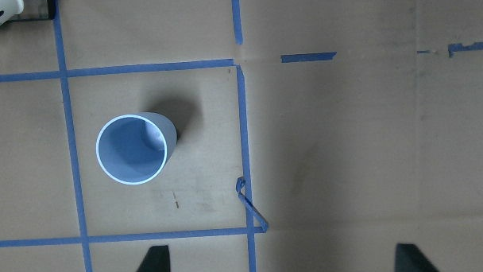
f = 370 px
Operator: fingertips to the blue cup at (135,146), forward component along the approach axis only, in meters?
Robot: Roughly 0.329 meters.
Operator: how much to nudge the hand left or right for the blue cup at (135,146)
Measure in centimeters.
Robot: 17.4 centimeters left.
